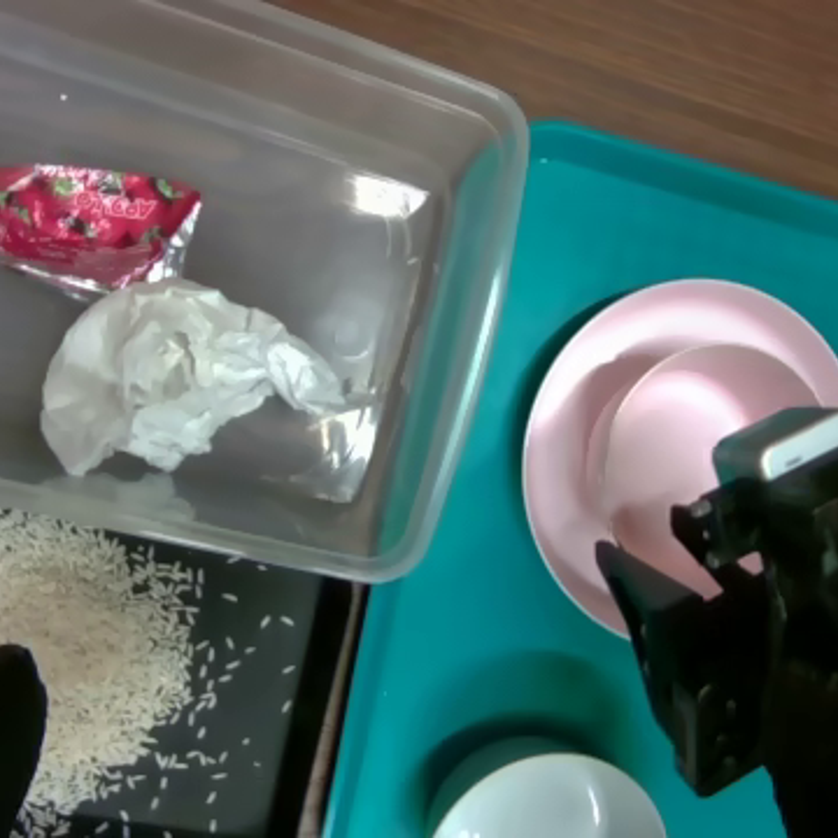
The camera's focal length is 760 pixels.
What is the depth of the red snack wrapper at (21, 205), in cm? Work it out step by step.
Physical span ≈ 4.3 cm
Edges: (14, 267), (26, 165)
Span in pixels = √((26 − 14)² + (267 − 165)²) = 103 px
Distance from the camera = focal length × physical span / span in pixels = 760 × 4.3 / 103 = 31.7 cm
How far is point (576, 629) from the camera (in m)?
0.39
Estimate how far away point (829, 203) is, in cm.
39.7
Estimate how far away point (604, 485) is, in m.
0.39
